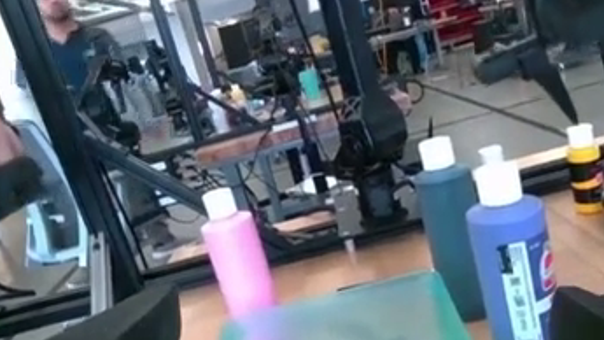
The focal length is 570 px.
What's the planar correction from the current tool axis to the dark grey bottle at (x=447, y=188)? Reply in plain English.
Move 3.8 inches right and 3.6 inches down.

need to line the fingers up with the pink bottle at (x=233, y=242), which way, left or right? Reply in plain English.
Left, judging by the image.

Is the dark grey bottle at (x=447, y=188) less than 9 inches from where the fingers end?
Nope

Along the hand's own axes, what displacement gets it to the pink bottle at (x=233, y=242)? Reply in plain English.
It's 3.4 inches left, 5.9 inches down and 14.7 inches forward in the gripper's frame.

